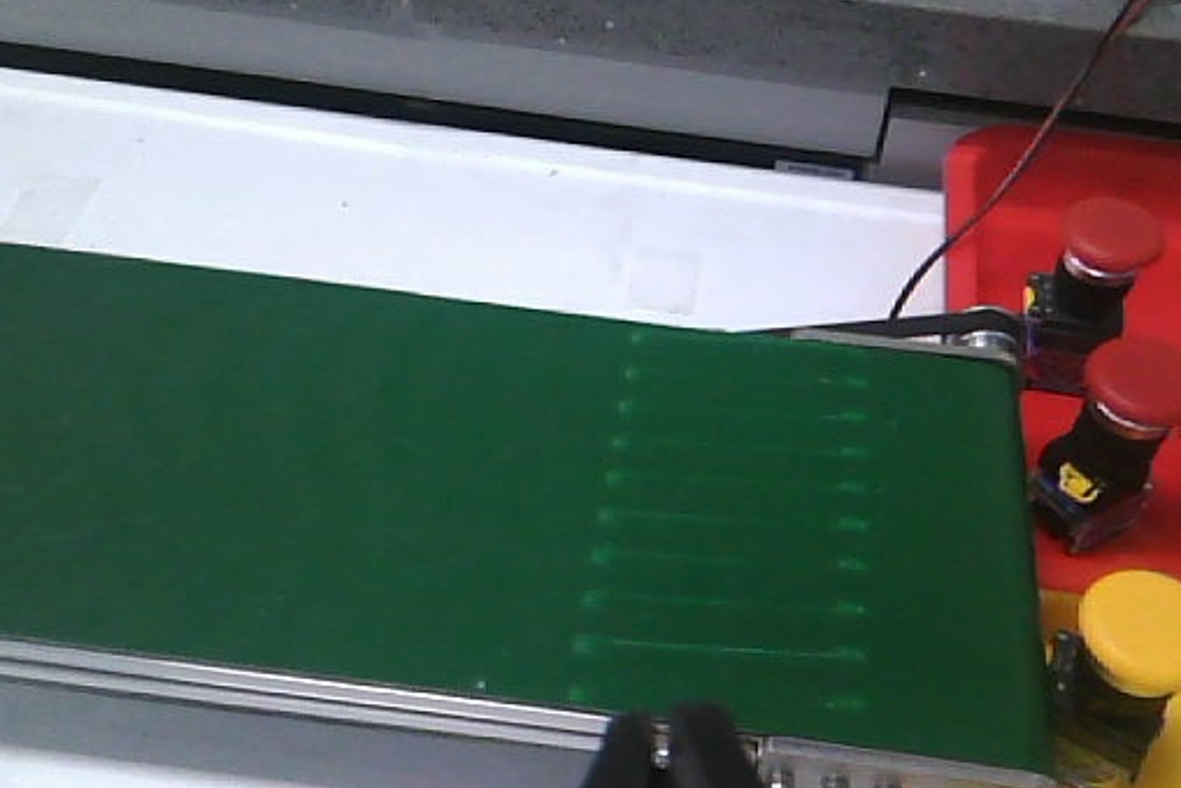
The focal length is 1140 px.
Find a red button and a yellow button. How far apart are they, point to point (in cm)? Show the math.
Red button: pixel (1142, 380), depth: about 37.2 cm
Yellow button: pixel (1151, 635), depth: about 31.4 cm
Difference in the image plane: about 7.8 cm
Depth difference = 37.2 - 31.4 = 5.8 cm
Distance = sqrt(difference in the image plane^2 + depth difference^2) = sqrt(7.8^2 + 5.8^2) = 9.7 cm
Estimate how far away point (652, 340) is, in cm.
38.6
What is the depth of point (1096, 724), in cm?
33.8
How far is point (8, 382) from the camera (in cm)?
36.5
